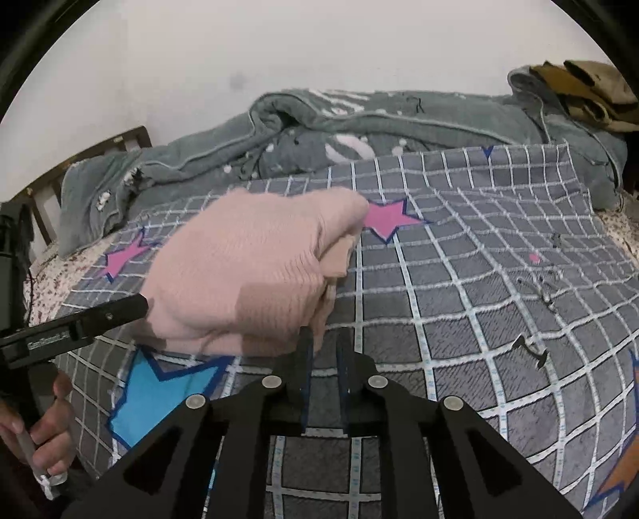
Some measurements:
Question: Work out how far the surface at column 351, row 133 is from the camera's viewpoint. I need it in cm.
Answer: ~43.3 centimetres

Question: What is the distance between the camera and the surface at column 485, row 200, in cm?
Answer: ~30.1 centimetres

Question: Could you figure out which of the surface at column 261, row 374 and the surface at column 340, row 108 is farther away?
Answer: the surface at column 340, row 108

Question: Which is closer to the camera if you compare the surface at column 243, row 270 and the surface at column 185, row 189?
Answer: the surface at column 243, row 270

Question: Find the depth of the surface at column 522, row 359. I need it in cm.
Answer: ~11.3 centimetres

